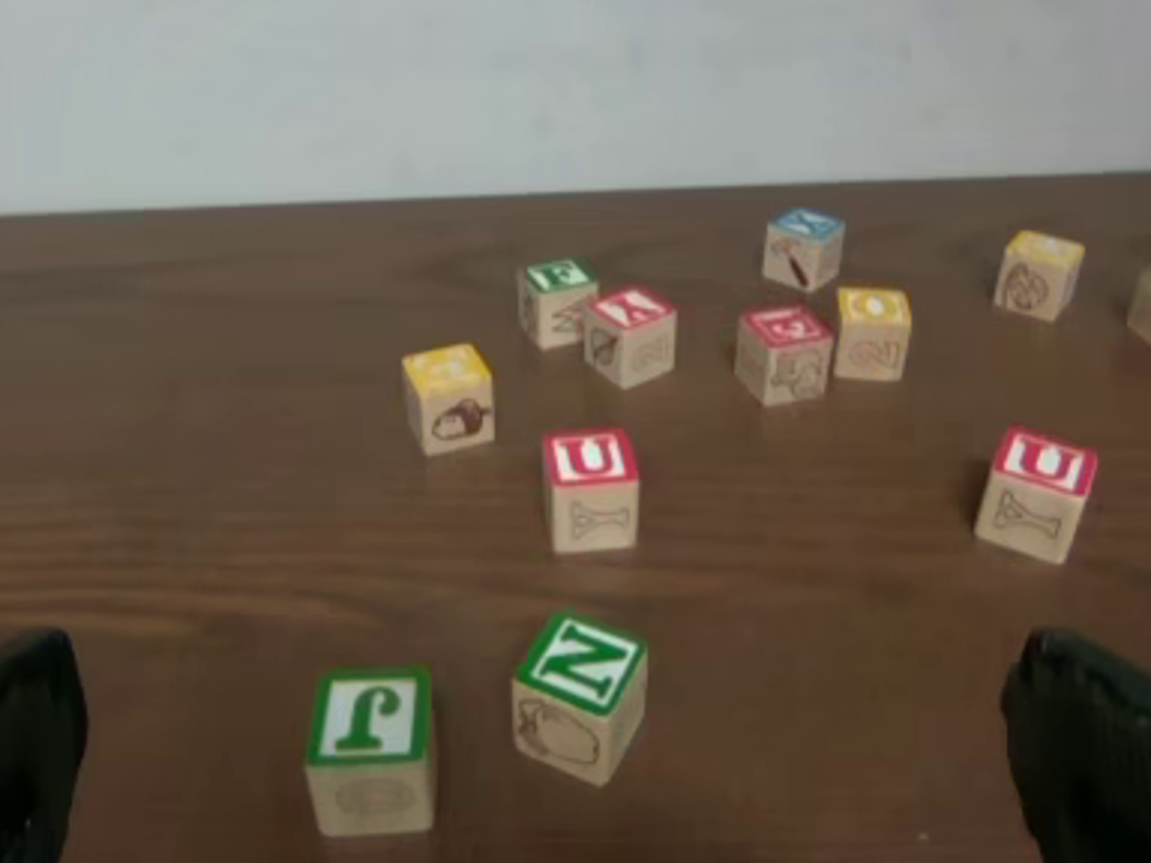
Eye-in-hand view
Judging by the image, how wide do you think the block at <576, 696> is?
1. 36 mm 2. 76 mm
Answer:
1. 36 mm
Checking: how far is the block at <576, 696> from my camera right now?
1. 256 mm 2. 446 mm
Answer:
1. 256 mm
